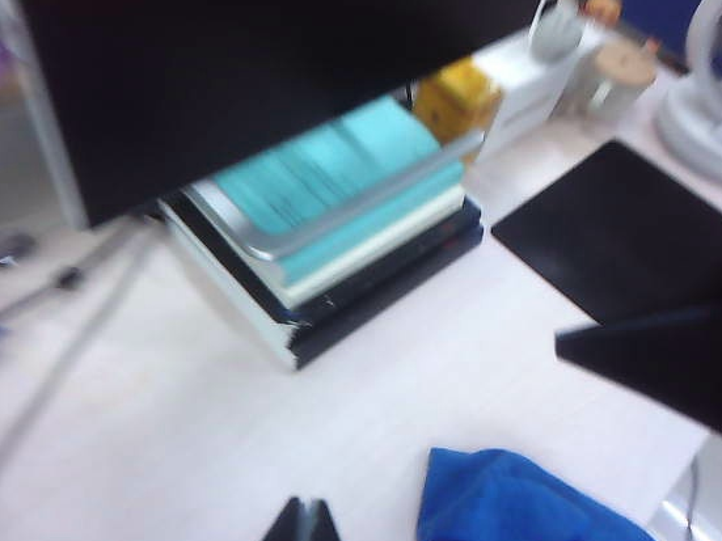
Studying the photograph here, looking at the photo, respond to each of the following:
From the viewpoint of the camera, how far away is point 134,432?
0.521m

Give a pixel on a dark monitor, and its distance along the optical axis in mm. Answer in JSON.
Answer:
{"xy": [277, 59], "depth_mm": 411}

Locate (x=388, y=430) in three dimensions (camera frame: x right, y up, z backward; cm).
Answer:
(2.6, -15.1, -56.2)

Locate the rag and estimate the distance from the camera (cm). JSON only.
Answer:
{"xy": [524, 523], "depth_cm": 48.0}

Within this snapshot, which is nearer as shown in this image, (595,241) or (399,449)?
(399,449)

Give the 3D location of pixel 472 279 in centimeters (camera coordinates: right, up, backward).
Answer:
(12.9, -1.1, -68.6)

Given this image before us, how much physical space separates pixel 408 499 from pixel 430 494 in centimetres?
2.3

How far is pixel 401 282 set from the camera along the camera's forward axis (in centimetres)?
63.1

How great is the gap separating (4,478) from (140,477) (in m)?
0.105

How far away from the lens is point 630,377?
25.5 centimetres

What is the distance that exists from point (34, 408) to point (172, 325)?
0.134 m

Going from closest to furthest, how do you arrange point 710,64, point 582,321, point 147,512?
point 147,512
point 582,321
point 710,64

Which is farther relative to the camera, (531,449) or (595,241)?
(595,241)

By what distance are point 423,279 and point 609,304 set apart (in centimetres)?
22.6

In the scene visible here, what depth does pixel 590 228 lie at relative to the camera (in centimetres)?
76.7

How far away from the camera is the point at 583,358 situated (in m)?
0.262

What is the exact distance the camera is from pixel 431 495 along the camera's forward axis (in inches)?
20.32

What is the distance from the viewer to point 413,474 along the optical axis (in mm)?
542

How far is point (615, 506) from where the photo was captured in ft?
1.829
